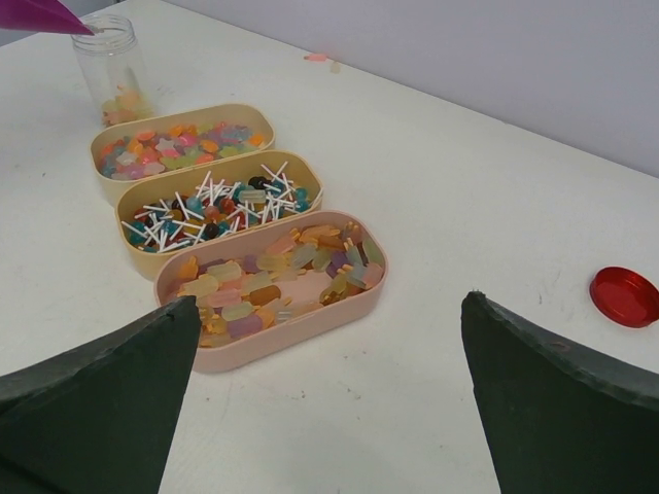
left or right from the jaws to the outer beige tray seen at (228, 357) - Left
the jar seen at (106, 50) forward separation from the fingertips along the tool axis - 37.0 cm
lateral correction for the magenta scoop seen at (48, 20) - Left
